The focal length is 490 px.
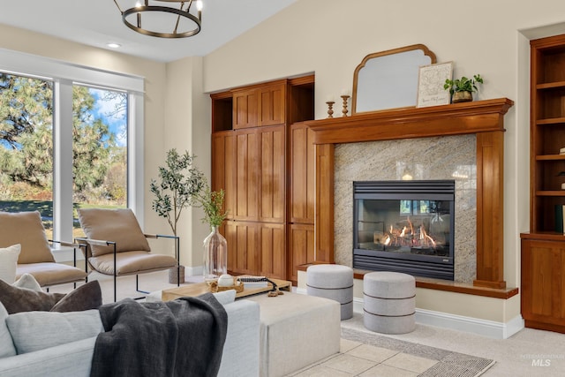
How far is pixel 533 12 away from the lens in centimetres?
389

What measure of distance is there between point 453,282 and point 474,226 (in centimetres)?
51

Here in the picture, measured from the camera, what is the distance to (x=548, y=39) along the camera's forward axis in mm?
4066

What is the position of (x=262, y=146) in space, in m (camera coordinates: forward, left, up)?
(6.00, 0.24, 0.52)

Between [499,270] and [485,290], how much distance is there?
20 cm

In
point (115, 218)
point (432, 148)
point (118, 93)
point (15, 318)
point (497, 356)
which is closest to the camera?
point (15, 318)

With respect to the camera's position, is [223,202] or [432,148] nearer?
[432,148]

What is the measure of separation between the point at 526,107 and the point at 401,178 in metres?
1.21

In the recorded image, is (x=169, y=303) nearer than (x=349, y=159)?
Yes

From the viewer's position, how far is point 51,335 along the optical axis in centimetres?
162

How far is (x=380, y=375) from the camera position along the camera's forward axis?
3.06m

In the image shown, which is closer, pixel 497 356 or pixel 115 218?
pixel 497 356

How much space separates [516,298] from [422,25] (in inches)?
99.6

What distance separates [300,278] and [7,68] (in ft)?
12.6

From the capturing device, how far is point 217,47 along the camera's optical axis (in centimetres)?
634

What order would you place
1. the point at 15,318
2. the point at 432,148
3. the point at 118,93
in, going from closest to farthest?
the point at 15,318 < the point at 432,148 < the point at 118,93

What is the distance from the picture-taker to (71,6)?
199 inches

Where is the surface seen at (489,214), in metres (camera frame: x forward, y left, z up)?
(3.99, -1.69, -0.22)

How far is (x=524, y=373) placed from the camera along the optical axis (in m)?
3.12

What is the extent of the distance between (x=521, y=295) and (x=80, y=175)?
4.98 m

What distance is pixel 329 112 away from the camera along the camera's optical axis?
500 centimetres

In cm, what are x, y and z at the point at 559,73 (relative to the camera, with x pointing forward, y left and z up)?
(424, -240, 99)

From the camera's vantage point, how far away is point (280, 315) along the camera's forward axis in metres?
3.07
